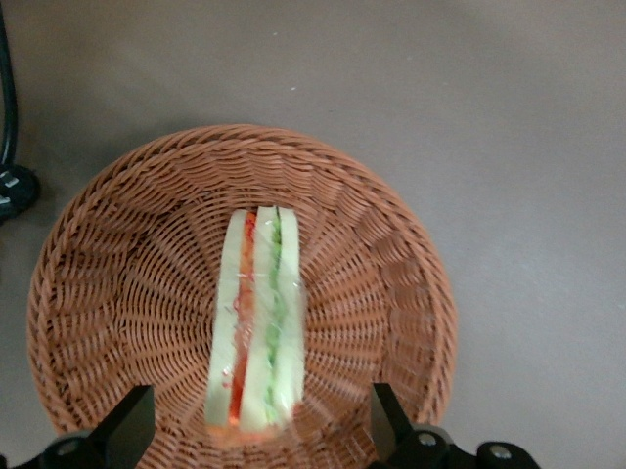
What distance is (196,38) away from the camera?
0.286 meters

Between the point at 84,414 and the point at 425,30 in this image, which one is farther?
the point at 425,30

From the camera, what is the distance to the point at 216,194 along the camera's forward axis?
0.282m

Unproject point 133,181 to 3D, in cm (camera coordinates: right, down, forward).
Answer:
(-11.8, -3.8, 24.5)

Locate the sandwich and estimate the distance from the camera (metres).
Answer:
[259,319], 0.232 metres

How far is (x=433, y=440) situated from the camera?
102 mm

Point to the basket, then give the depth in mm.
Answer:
(109,293), 279 mm

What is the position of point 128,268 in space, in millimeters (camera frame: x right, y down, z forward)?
(-141, 22, 284)

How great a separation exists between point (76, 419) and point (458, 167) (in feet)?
1.082

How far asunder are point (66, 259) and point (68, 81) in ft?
0.461

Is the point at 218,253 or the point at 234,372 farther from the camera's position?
the point at 218,253

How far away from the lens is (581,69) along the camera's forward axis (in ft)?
0.960

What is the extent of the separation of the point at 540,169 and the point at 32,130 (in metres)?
0.394

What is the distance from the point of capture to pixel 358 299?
0.943ft

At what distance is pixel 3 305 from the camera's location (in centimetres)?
29.5

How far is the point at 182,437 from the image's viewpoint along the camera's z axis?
287 millimetres

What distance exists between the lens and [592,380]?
31.0 centimetres

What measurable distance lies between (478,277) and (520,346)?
0.068 meters

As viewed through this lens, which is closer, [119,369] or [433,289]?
[433,289]
